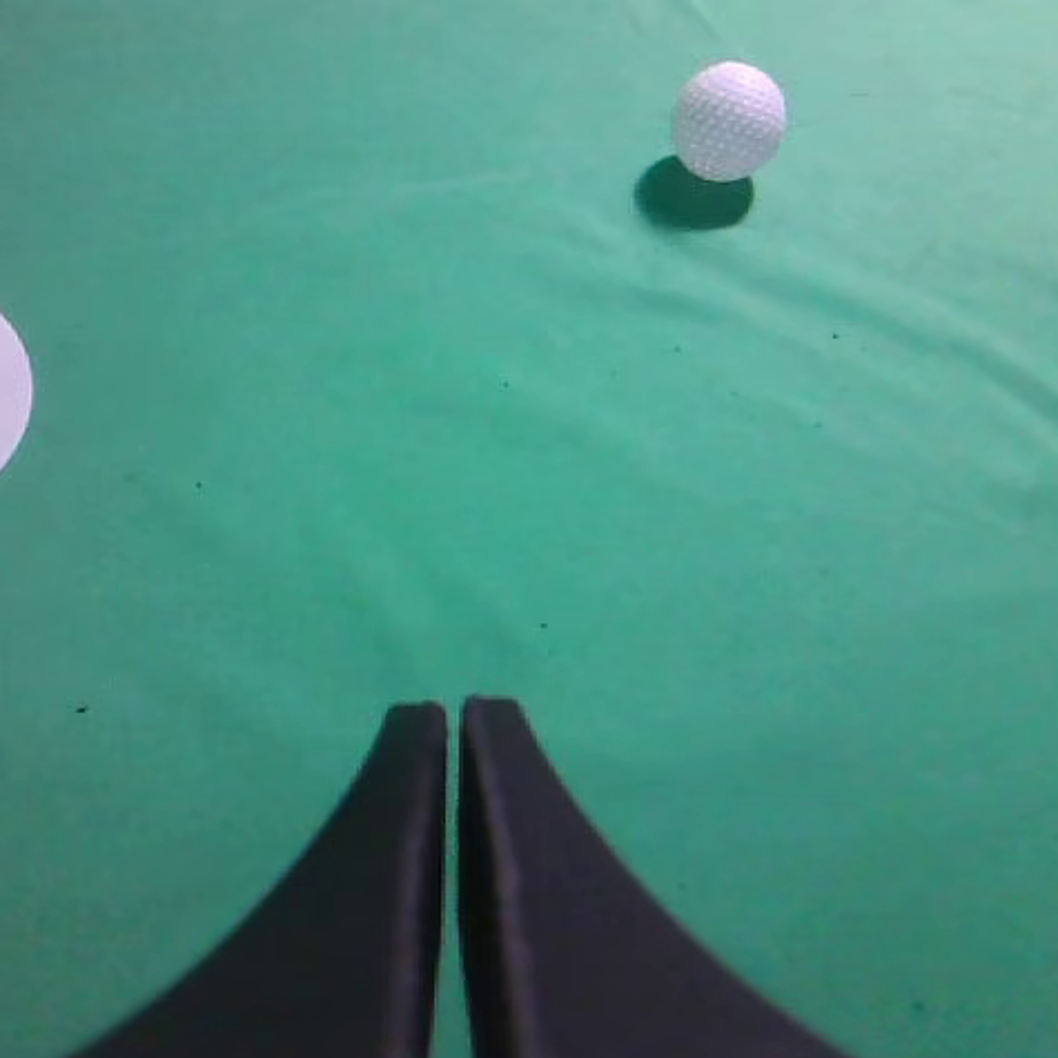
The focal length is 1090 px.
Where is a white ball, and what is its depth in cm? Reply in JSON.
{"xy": [731, 123], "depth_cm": 37.8}
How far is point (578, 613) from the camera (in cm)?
29.3
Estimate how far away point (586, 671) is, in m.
0.283
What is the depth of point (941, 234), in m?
0.393
